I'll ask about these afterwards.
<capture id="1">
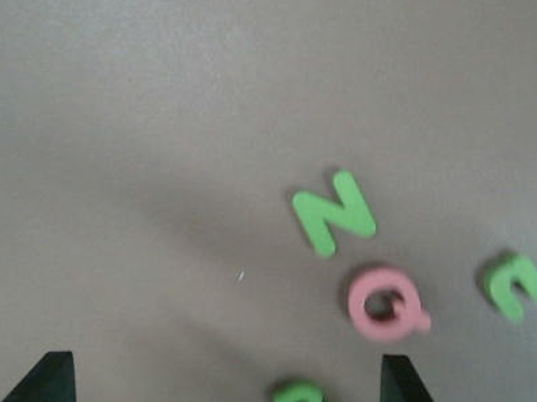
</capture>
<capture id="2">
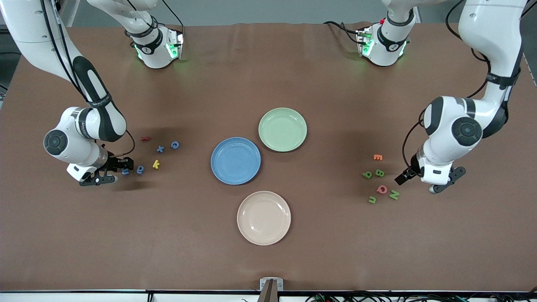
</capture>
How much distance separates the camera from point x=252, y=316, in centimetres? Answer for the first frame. Roughly 25.2 cm.
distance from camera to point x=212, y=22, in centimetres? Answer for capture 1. Roughly 23.6 cm.
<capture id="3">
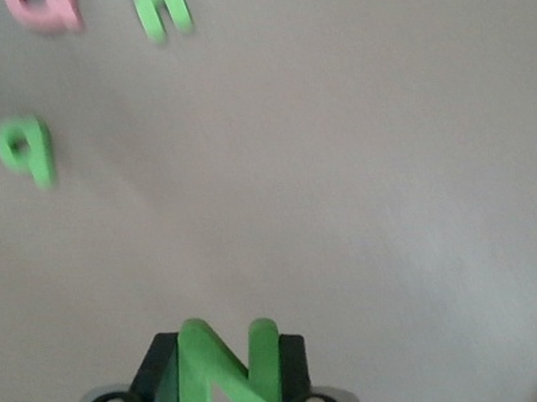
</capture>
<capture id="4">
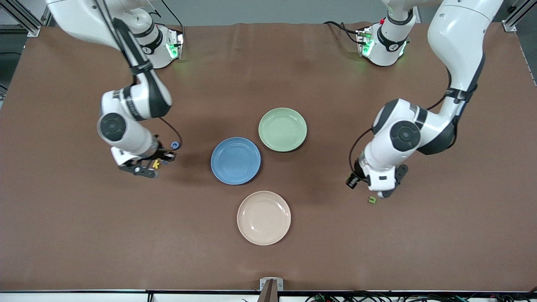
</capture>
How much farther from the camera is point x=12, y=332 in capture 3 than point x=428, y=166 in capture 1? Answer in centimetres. 5.1 cm.
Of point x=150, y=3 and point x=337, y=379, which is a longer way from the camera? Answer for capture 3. Point x=337, y=379.
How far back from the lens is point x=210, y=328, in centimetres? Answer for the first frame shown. Roughly 25.3 cm.
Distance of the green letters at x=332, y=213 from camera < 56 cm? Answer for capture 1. Yes.
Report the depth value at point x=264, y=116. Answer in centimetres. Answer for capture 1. Roughly 24.1 cm.
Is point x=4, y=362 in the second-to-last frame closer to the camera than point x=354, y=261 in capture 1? No.
